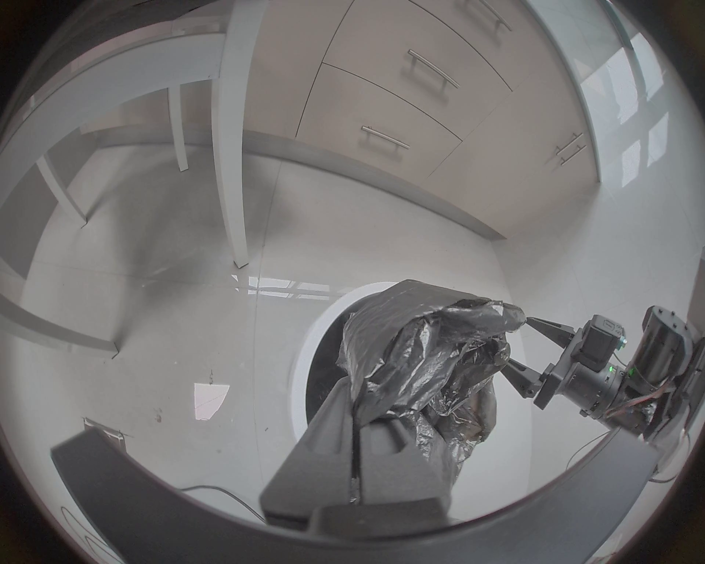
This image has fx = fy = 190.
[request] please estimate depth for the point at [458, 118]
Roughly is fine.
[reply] 38 cm
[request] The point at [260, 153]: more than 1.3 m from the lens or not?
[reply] nope
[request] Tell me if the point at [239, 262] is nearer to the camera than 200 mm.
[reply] nope
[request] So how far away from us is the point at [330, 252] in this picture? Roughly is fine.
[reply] 49 cm
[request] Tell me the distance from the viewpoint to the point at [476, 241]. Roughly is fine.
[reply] 95 cm
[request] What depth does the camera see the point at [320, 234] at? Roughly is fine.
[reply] 50 cm
